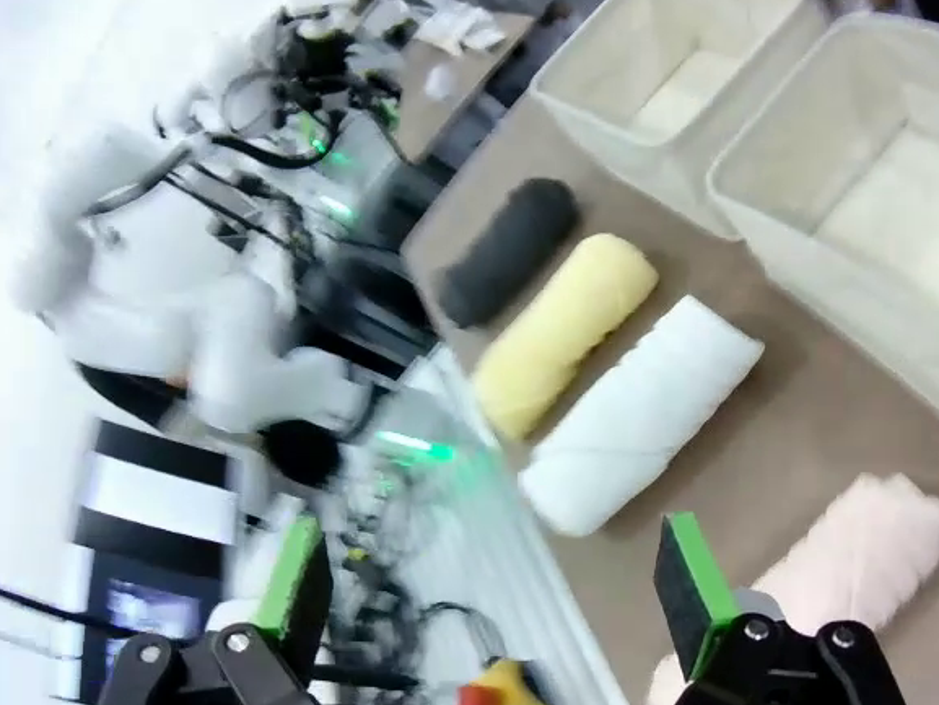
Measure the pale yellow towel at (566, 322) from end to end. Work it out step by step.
True span ≈ 21.5 cm
Endpoints: (487, 416), (633, 245)
Apparent span = √((633 − 487)² + (416 − 245)²) = 225 px
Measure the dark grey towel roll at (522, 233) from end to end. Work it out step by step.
True span ≈ 21.1 cm
Endpoints: (451, 317), (563, 186)
Apparent span = √((563 − 451)² + (317 − 186)²) = 172 px
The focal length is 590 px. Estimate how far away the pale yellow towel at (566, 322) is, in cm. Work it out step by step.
Depth = focal length × true span ÷ apparent span = 590 × 21.5 ÷ 225 = 56.4 cm
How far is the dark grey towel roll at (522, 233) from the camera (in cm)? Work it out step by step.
Depth = focal length × true span ÷ apparent span = 590 × 21.1 ÷ 172 = 72.4 cm
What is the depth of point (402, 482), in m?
0.97
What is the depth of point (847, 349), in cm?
39.2
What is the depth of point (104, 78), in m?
2.82
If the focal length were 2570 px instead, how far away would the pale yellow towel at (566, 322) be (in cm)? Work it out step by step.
Depth = focal length × true span ÷ apparent span = 2570 × 21.5 ÷ 225 = 245.6 cm
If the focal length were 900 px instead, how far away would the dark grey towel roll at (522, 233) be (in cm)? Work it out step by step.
Depth = focal length × true span ÷ apparent span = 900 × 21.1 ÷ 172 = 110.4 cm
